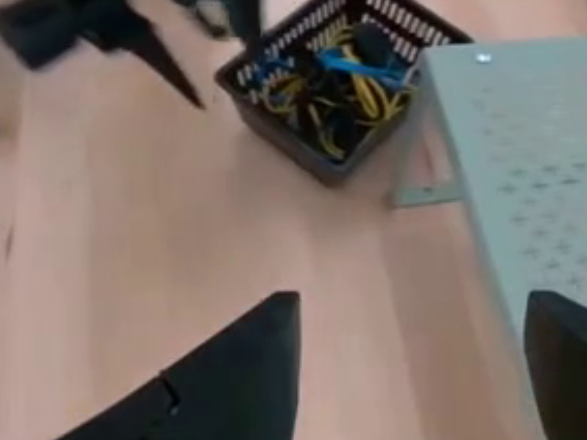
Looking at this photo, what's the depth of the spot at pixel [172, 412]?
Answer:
2.7 inches
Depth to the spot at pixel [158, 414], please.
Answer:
2.7 inches
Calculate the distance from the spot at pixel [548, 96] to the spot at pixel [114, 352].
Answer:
11.3 inches
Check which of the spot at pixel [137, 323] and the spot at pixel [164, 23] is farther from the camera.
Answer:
the spot at pixel [164, 23]
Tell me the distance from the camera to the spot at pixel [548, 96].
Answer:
12.8 inches
